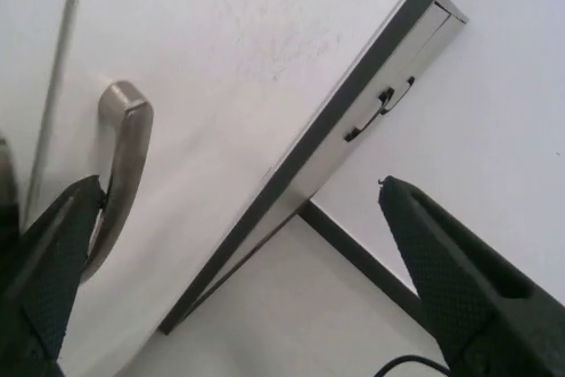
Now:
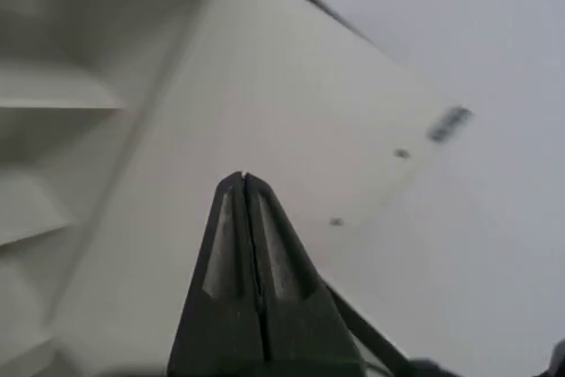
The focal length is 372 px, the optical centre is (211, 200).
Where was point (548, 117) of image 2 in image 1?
out of view
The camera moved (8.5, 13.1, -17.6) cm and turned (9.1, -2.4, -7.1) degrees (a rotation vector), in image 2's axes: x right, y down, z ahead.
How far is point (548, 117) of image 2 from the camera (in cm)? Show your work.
Same point in image 1: out of view, so can't triangulate
Estimated depth ≈ 55.8 cm
